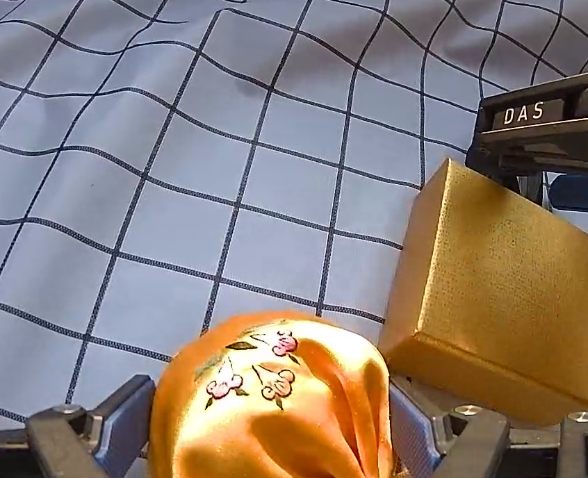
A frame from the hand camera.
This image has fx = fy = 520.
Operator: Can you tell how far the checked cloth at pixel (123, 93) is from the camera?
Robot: Approx. 8.4 inches
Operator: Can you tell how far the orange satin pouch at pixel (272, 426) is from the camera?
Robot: Approx. 4.6 inches
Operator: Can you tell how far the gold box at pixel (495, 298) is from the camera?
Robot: Approx. 7.3 inches
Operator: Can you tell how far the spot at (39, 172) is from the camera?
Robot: Approx. 7.8 inches
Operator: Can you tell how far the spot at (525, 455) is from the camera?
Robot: Approx. 3.4 inches
